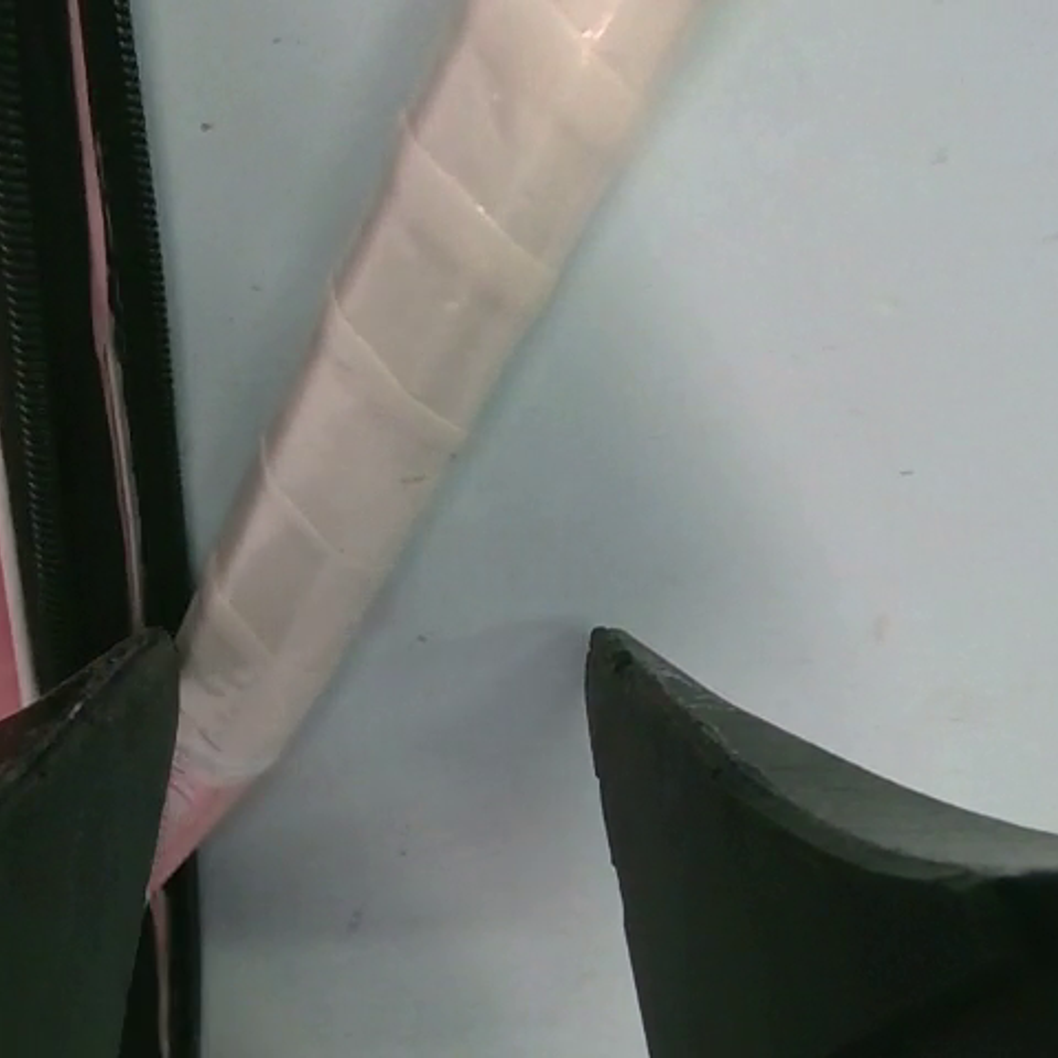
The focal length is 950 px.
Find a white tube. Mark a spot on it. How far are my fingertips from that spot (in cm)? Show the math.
Where the fingertips would meet: at (382, 646), depth ~ 14.9 cm
White tube: at (527, 115), depth ~ 11.1 cm
Ahead = object depth - fingertip depth = 11.1 - 14.9 = -3.8 cm
Right of the fingertips ~ 1.7 cm
Down from the fingertips ~ -6.7 cm
Distance = sqrt(ahead**2 + right**2 + down**2) = sqrt((-3.8)**2 + 1.7**2 + (-6.7)**2) = 7.9 cm
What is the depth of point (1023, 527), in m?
0.13
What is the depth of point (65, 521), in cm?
14.4
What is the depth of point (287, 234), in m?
0.14
